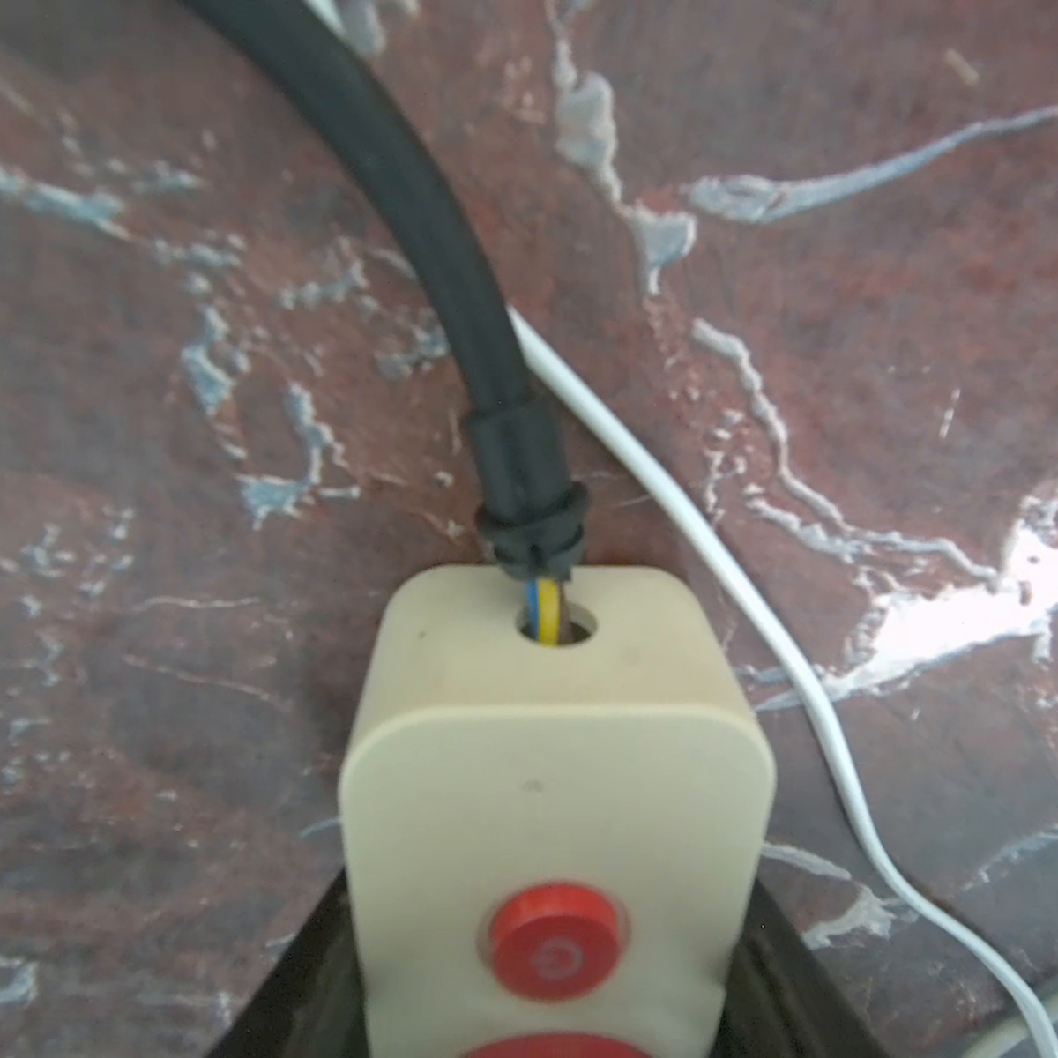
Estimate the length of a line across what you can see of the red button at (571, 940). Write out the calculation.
True size: about 1.5 cm
Endpoints: (490, 945), (621, 937)
Apparent size = sqrt((621 - 490)^2 + (945 - 937)^2) = 131 px
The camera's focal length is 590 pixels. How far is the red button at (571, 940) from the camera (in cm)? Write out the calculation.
Depth = focal length * true size / apparent size = 590 * 1.5 / 131 = 6.8 cm
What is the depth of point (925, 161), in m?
0.07
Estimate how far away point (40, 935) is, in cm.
9.9
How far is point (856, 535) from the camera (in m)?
0.09
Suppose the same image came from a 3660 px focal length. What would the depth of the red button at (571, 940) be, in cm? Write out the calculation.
Depth = focal length * true size / apparent size = 3660 * 1.5 / 131 = 41.9 cm
